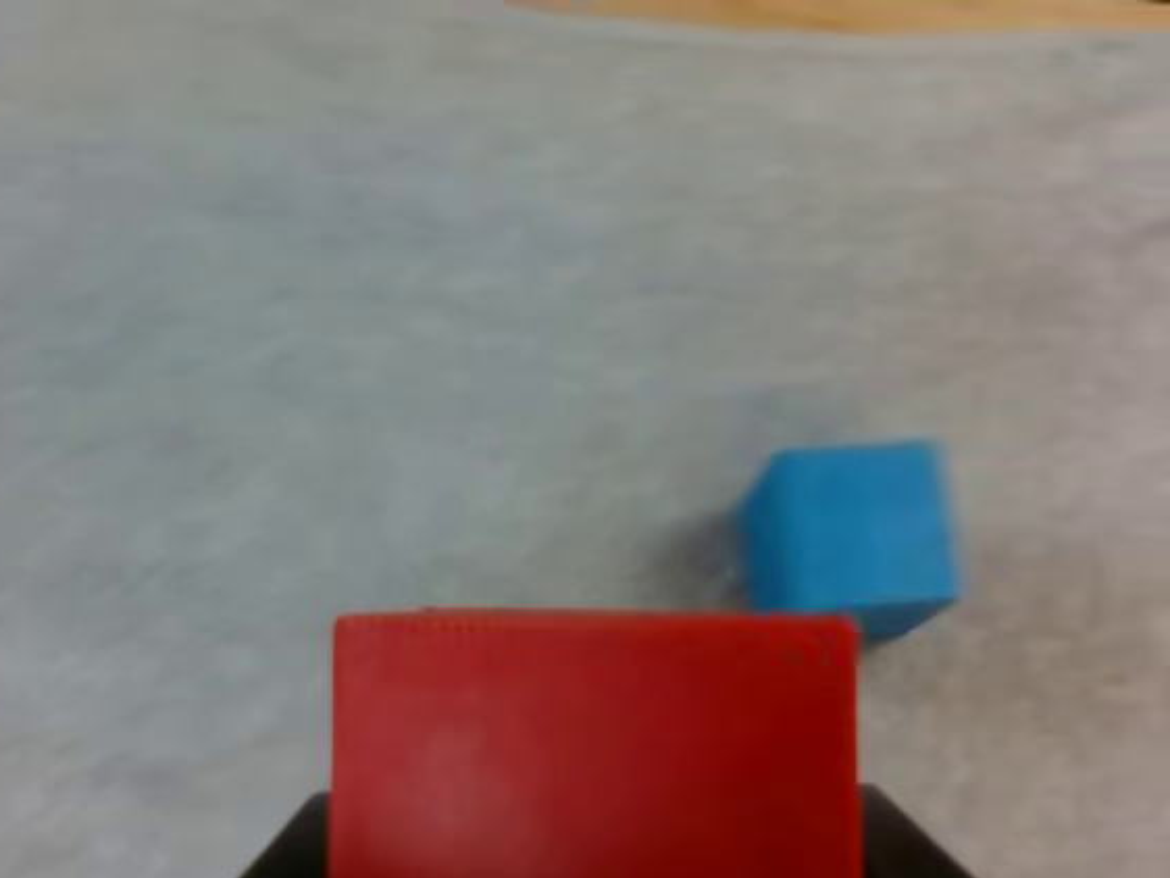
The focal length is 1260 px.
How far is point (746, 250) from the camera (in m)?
0.35
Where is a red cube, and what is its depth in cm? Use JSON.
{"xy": [598, 799], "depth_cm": 9.2}
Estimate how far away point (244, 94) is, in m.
0.36
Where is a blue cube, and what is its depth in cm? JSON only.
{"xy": [852, 537], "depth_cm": 29.0}
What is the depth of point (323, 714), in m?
0.31
